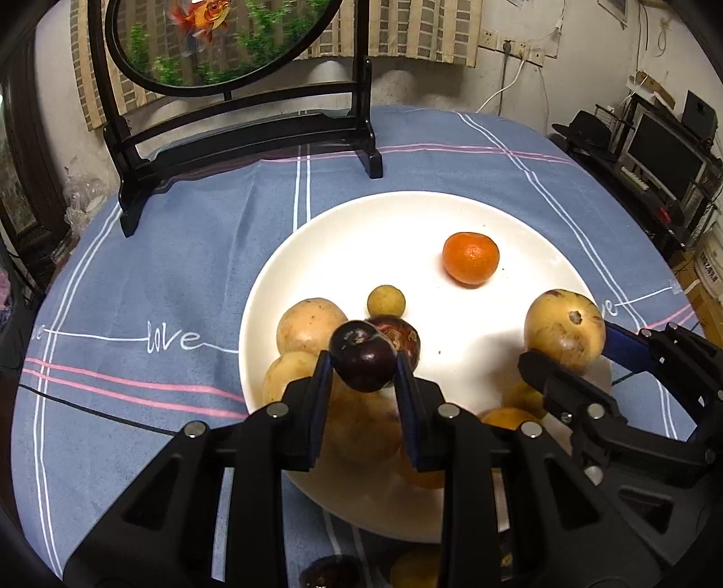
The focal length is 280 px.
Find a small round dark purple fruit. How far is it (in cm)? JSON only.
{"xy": [363, 355], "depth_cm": 10.6}
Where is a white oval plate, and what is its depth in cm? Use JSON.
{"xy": [362, 217], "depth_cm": 22.4}
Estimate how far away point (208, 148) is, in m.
0.295
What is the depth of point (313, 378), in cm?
9.7
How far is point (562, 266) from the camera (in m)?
0.189
